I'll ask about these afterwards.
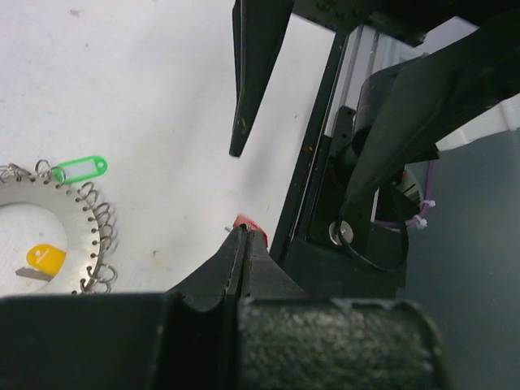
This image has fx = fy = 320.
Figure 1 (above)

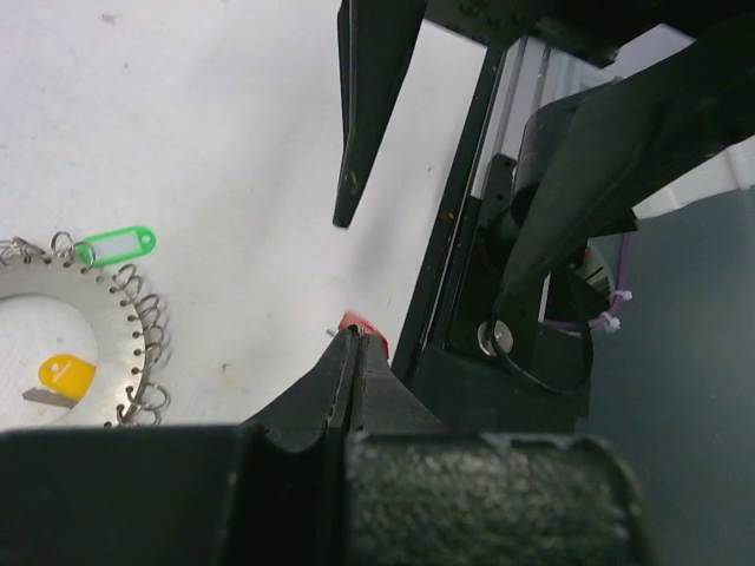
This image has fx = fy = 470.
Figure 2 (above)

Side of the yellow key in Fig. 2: left.
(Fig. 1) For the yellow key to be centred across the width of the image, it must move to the right.
